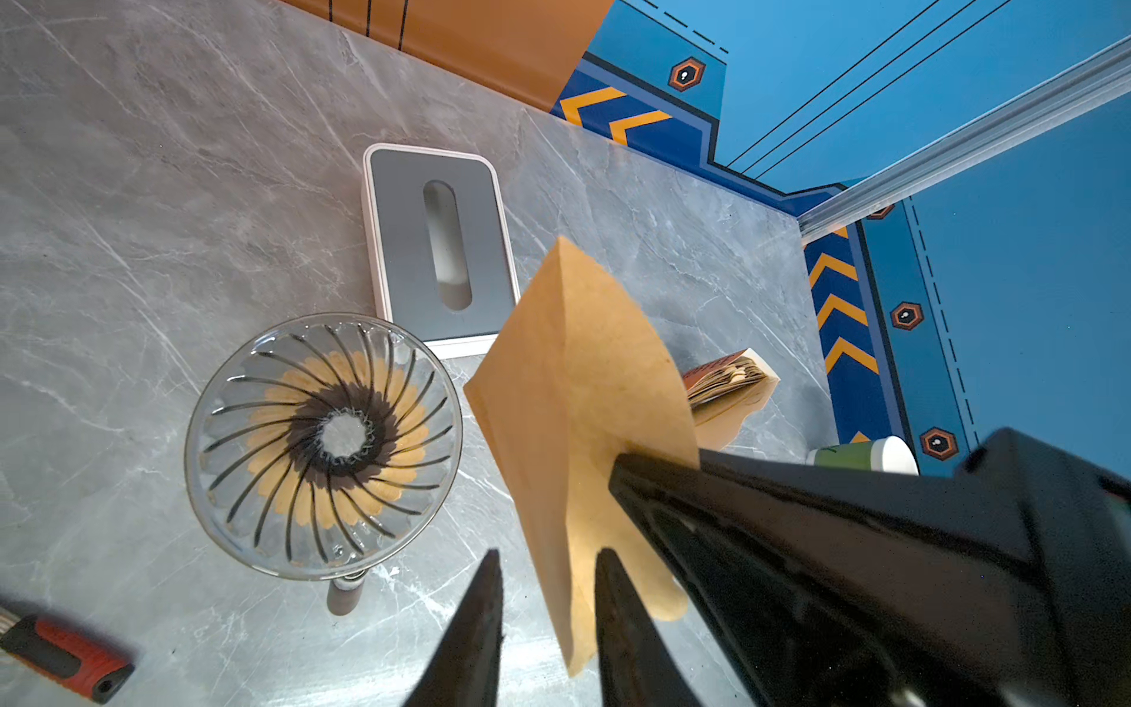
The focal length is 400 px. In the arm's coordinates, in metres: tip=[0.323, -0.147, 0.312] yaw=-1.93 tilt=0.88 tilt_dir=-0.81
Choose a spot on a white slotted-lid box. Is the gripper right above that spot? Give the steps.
White slotted-lid box: pixel (437, 245)
Going straight down, the gripper lands at: (387, 505)
Offset right in the picture ≈ 0.012 m
Offset up in the picture ≈ 0.211 m
Picture right, in the arm's axes = (cos(yaw), sin(yaw)) = (cos(-1.93), sin(-1.93)) = (-0.352, -0.936)
Picture up, in the arm's axes = (-sin(yaw), cos(yaw)) = (0.936, -0.352)
Move = offset right × picture right + offset up × picture up = 0.012 × (-0.352, -0.936) + 0.211 × (0.936, -0.352) = (0.193, -0.086) m
Goal = tip + move = (0.323, -0.147) + (0.193, -0.086) = (0.516, -0.233) m
Distance to move = √(0.193² + (-0.086)²) = 0.211 m
Lined up (within 0.02 m)? 0.211 ≥ 0.02, so no
